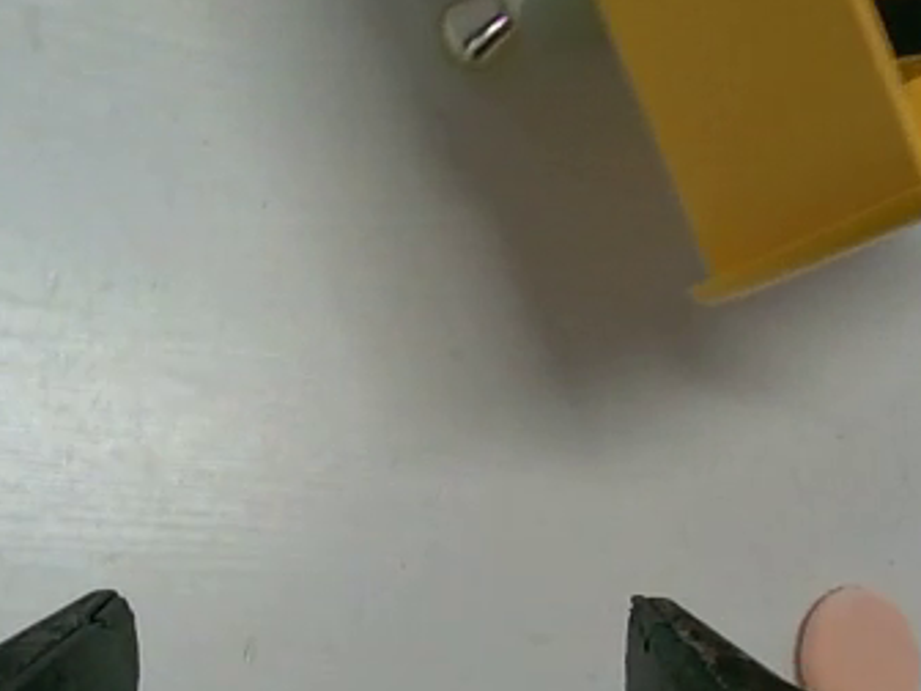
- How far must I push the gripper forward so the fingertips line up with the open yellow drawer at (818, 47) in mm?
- 146 millimetres
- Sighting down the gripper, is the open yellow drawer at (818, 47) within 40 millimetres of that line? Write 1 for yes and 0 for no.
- 0
